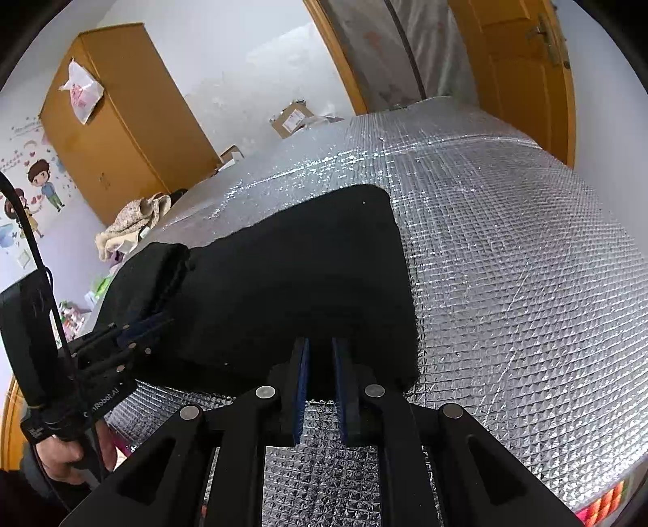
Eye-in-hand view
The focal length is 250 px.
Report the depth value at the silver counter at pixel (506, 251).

5.4 inches

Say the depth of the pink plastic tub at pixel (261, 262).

Not visible

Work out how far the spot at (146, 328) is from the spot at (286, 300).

5.0 inches

